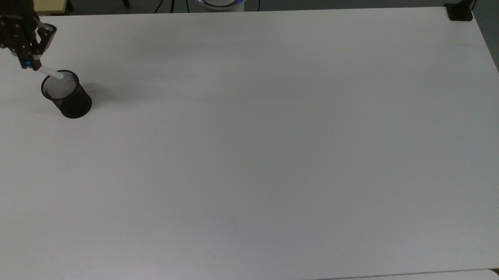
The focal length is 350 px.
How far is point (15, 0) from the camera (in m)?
0.567
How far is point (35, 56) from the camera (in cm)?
66.2
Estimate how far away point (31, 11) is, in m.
0.600
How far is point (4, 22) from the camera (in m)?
0.605
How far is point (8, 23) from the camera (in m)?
0.610
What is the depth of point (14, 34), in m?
0.627
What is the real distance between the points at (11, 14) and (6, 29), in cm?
5.1
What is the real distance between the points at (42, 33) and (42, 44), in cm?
2.2
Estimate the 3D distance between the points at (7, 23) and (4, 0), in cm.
6.5
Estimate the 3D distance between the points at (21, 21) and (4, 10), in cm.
3.9
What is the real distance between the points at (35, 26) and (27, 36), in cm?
3.1
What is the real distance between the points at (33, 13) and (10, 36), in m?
0.067
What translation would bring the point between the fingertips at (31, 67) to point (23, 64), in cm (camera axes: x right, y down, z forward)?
-0.7, -0.2, -1.4
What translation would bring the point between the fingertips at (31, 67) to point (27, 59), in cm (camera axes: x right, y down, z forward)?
-0.5, -1.4, -0.4
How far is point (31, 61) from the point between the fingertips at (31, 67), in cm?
2.8
